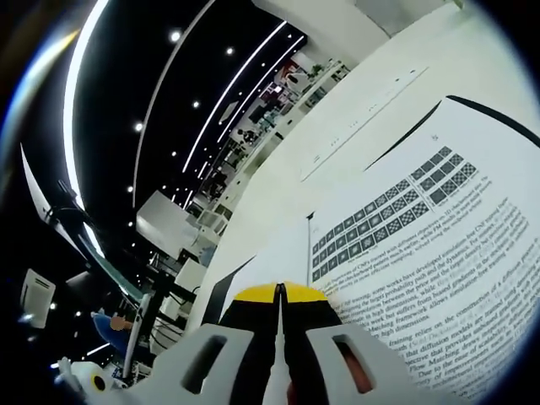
Is pixel 391,111 nearer than 0.13 metres to the camera or not?
=> No
Give the 3D distance separating pixel 391,111 and pixel 341,180. Measure in m.
=> About 0.127 metres
Report the depth value at pixel 341,180. Measure in m.
=> About 0.202 metres
Could you check if pixel 311,184 is closer to the camera than 0.61 metres?
=> Yes
Camera distance of pixel 401,239? Measure in m.
=> About 0.086 metres
I want to know how far pixel 317,246 is from the camera. Measure in m.
=> About 0.155 metres
